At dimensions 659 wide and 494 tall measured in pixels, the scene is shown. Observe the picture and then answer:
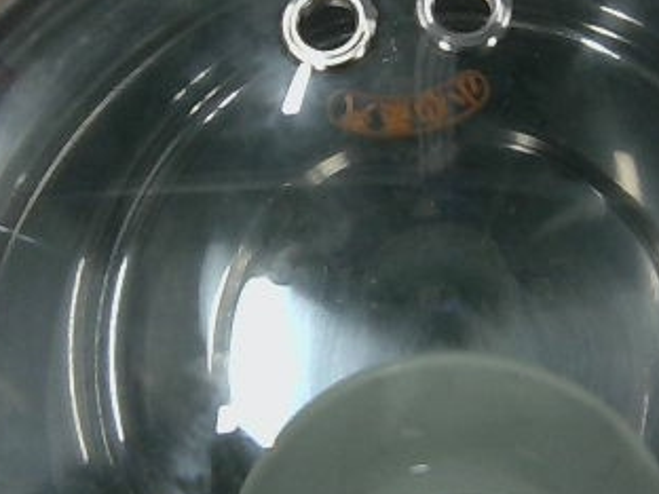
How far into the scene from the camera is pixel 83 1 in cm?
19.0

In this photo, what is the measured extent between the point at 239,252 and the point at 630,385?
0.11 m

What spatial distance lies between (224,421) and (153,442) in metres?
0.02

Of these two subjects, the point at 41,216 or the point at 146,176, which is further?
the point at 146,176

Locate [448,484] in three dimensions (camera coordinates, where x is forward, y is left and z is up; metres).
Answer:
(0.135, -0.016, -0.032)

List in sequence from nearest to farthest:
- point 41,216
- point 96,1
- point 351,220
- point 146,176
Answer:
point 96,1 → point 41,216 → point 146,176 → point 351,220

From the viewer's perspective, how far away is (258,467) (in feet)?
0.51

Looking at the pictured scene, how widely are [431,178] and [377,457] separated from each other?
12.9 centimetres

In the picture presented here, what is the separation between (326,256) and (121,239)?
5.8cm

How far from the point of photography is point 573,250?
26.8cm

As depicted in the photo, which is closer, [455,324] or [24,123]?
[24,123]

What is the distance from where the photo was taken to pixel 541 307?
0.27m

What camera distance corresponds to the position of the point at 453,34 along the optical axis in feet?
0.75

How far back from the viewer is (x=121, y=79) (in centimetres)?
20.8

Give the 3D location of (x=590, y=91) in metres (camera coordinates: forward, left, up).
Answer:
(0.240, -0.065, 0.039)

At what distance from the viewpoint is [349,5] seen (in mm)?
216

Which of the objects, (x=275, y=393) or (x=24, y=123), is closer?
(x=24, y=123)

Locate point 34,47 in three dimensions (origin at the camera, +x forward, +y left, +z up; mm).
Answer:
(190, 57, 39)

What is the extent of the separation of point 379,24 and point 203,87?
4.3 cm

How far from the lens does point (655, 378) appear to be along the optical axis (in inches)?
10.53

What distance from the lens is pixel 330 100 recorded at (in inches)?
9.55

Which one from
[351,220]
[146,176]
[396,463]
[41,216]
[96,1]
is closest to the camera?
[396,463]
